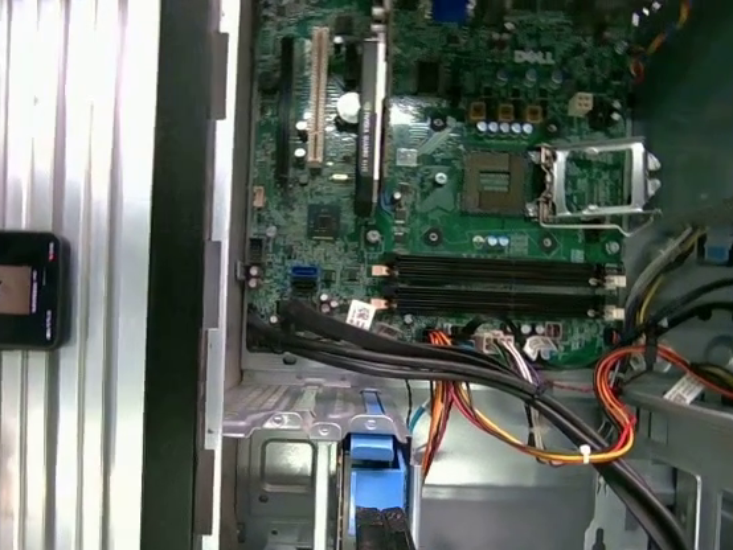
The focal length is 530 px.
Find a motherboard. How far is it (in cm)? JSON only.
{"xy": [449, 171], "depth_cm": 34.0}
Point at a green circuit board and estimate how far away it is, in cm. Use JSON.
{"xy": [484, 85], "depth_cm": 34.0}
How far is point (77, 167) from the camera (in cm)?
35.4
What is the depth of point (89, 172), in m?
0.354
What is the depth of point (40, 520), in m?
0.359
